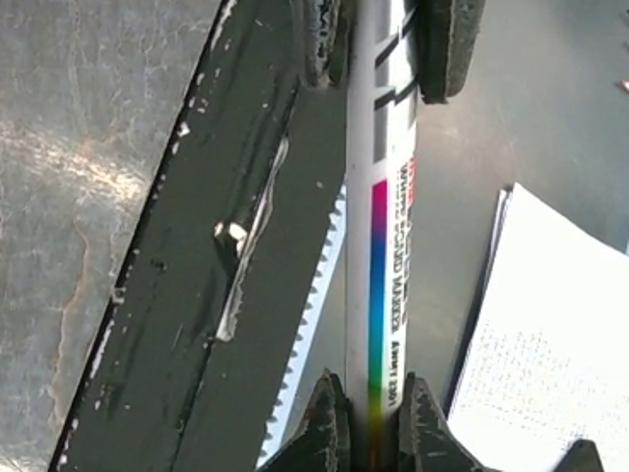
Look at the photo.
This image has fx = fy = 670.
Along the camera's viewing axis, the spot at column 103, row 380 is 36.3 cm out.
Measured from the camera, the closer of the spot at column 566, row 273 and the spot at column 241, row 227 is the spot at column 241, row 227.
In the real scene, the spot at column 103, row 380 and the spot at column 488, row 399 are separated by 31.0 cm, point to point.
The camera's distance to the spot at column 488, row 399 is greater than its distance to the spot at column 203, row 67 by 12.8 cm.
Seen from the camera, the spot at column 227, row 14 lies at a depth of 41.2 cm.
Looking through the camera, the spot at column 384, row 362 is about 11.1 cm away.
